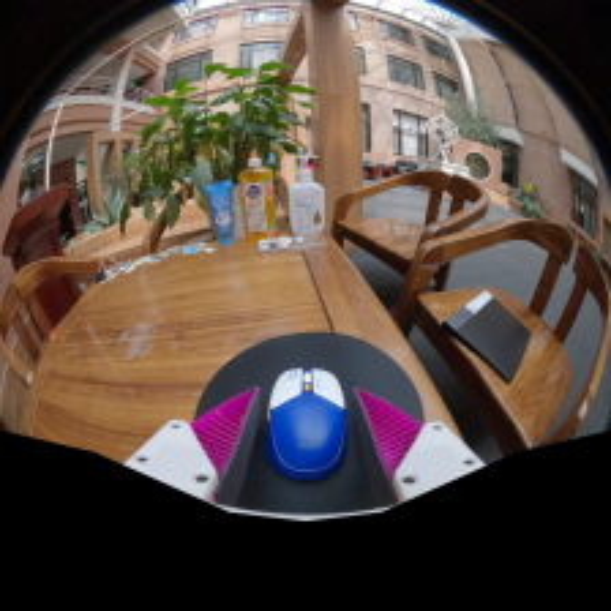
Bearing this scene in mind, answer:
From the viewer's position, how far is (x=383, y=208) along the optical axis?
3028mm

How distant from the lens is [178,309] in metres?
0.34

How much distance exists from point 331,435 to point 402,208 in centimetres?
354.8

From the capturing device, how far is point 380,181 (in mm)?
1173

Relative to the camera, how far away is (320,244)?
51.1 cm

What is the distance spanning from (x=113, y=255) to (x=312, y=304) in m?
1.84

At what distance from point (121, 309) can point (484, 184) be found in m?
8.10

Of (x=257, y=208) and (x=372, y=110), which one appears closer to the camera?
(x=257, y=208)

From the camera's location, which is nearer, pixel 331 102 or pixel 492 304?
pixel 492 304

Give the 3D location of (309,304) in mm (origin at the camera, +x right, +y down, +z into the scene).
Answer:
(5, -1, 340)

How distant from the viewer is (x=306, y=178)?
505 mm

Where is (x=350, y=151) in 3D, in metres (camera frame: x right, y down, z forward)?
(0.304, -1.046, 1.364)

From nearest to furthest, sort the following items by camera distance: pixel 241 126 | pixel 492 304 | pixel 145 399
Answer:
pixel 145 399 < pixel 492 304 < pixel 241 126

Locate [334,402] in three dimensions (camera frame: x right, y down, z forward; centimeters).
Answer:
(2.2, 7.6, 17.5)

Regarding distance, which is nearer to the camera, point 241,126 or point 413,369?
point 413,369

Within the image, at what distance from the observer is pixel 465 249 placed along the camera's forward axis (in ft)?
1.92

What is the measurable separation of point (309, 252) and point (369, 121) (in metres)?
6.87

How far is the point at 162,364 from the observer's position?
0.25m

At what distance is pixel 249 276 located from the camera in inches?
16.34

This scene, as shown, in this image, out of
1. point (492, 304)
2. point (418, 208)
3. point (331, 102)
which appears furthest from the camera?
point (418, 208)

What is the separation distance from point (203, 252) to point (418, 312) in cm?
59.3

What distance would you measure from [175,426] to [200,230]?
4.974 feet

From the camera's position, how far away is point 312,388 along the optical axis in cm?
18.6
